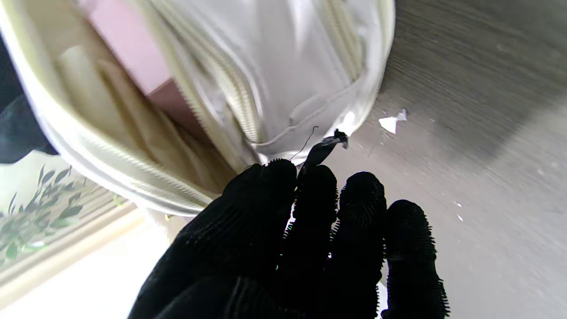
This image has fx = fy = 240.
- lens-to-zip teeth at (250, 123) distance (millimetres): 110
- which farther the spot at (502, 177) vs the spot at (472, 14): spot at (502, 177)
- farther target (the spot at (363, 75), the spot at (77, 266)): spot at (77, 266)
- distance camera to the spot at (510, 183) (millimetres): 106
- estimated depth of the spot at (25, 291) (millimetres): 503
- the spot at (363, 75) → the zip teeth at (250, 123) length (millimetres): 60
- distance from camera to the spot at (353, 202) (millimetres): 96
